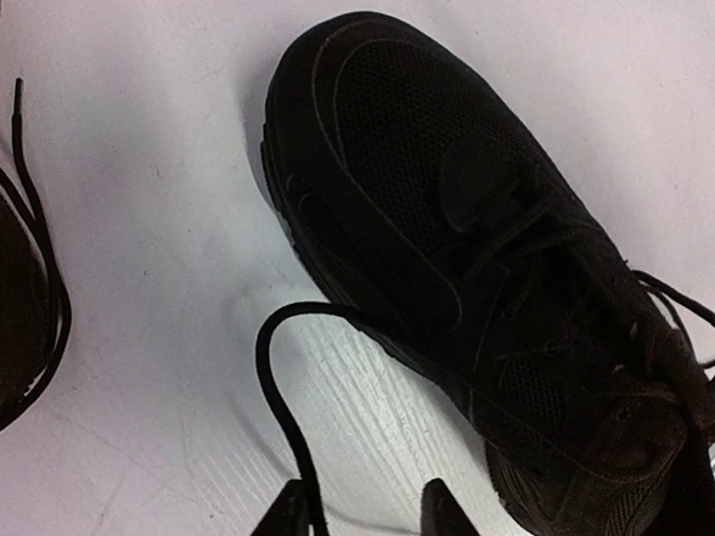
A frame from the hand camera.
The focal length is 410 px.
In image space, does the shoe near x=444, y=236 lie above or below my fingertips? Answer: Above.
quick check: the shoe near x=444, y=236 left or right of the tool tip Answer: Right.
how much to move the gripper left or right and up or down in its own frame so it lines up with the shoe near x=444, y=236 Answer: 0.019 m right and 0.052 m up.
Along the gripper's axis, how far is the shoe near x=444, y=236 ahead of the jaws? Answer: 0.040 m.
